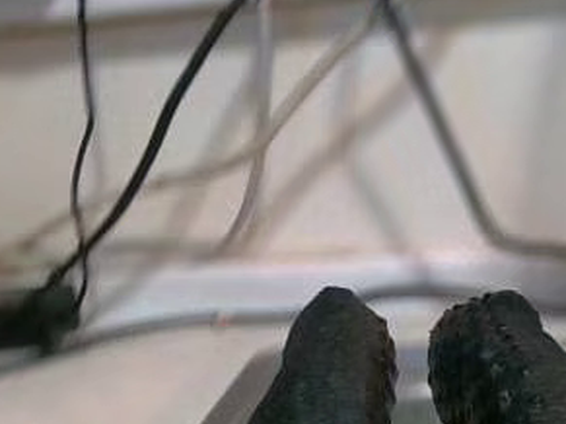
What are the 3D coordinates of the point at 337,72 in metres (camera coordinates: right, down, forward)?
(0.034, -0.085, 0.479)

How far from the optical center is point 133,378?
17.73 inches

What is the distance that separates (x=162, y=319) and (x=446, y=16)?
263 mm

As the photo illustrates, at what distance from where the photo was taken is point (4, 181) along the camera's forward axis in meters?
0.547

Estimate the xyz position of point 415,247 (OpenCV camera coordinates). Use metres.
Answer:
(0.085, 0.023, 0.492)

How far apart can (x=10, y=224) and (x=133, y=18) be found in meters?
0.169

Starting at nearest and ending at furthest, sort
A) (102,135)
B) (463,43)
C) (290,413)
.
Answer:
(290,413)
(463,43)
(102,135)

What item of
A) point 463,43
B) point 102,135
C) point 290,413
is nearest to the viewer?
point 290,413

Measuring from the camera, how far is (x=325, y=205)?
0.501m

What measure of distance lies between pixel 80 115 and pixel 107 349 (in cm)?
15.1

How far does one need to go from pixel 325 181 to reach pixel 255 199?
48mm

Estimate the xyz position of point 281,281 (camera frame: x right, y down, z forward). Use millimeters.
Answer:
(0, 45, 510)

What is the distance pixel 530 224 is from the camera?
467 mm

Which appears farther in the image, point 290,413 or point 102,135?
point 102,135

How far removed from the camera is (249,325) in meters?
0.504

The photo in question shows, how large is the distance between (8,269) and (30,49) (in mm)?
147

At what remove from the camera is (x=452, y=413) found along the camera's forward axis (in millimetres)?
87

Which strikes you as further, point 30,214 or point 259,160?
point 30,214

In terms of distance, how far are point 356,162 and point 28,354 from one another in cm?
24.0

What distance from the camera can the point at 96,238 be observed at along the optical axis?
465 millimetres

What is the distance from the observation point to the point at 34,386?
0.457 meters

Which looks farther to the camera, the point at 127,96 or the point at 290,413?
the point at 127,96

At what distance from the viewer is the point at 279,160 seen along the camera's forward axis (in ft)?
1.644
